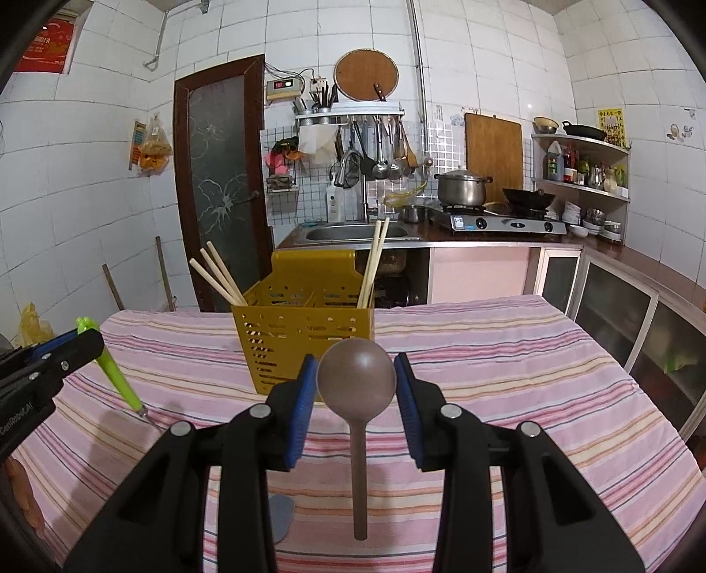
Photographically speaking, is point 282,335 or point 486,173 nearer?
point 282,335

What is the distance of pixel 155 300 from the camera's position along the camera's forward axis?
150.5cm

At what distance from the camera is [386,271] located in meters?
1.17

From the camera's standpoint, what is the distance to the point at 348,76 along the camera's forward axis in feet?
3.92

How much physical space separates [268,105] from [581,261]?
1946 mm

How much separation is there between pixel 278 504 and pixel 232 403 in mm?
156

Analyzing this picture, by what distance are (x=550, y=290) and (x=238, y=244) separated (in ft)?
6.03

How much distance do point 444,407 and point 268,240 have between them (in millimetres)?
1643

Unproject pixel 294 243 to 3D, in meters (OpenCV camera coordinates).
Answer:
(-0.240, -0.185, 1.072)

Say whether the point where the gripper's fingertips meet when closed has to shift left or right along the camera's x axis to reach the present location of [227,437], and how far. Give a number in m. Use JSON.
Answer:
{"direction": "left", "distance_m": 0.036}

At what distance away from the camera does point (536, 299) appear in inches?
18.98

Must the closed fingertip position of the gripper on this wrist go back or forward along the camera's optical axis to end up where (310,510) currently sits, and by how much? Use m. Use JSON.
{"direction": "forward", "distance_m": 0.044}

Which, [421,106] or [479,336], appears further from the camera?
[421,106]

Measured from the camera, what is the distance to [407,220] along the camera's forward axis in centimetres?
143.6

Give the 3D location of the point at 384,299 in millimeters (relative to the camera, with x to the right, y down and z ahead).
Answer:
(177, 56, 1526)

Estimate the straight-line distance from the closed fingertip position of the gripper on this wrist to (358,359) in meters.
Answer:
0.02

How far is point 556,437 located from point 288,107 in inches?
67.32

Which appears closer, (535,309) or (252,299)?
(252,299)

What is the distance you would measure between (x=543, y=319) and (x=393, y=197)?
1190 mm

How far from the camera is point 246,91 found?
3.960 feet

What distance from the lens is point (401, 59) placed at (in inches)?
45.78

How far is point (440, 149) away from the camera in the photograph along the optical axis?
1.39 meters

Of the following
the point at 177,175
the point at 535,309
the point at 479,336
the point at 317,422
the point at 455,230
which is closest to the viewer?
the point at 317,422

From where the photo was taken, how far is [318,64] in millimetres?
1162

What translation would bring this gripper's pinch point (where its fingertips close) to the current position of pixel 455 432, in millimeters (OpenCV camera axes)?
(28, 4, -64)

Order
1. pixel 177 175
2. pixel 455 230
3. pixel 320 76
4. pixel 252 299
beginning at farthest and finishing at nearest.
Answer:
pixel 177 175, pixel 320 76, pixel 455 230, pixel 252 299

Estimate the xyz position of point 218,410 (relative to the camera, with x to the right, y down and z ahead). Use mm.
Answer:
(-167, 149, 281)
